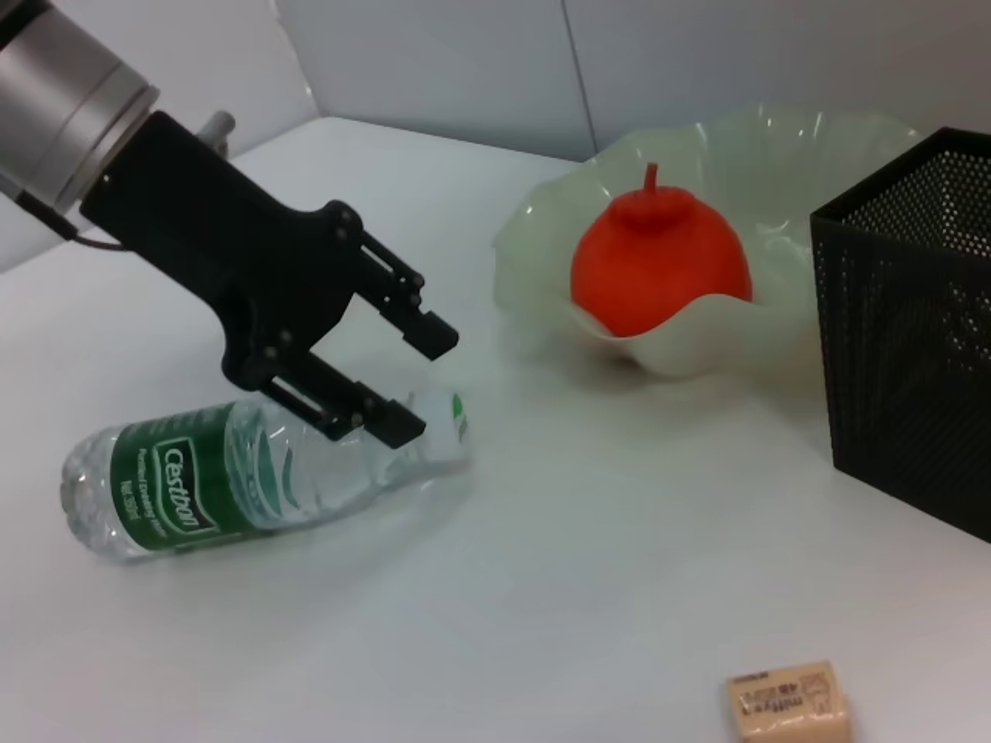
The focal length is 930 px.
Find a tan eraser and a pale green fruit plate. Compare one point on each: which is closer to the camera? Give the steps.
Tan eraser: pixel (788, 701), depth ≈ 27.7 cm
Pale green fruit plate: pixel (774, 130), depth ≈ 51.1 cm
Comparison: 27.7 < 51.1
Closer: tan eraser
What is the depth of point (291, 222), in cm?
33.4
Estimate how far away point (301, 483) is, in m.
0.403
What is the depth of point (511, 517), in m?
0.394
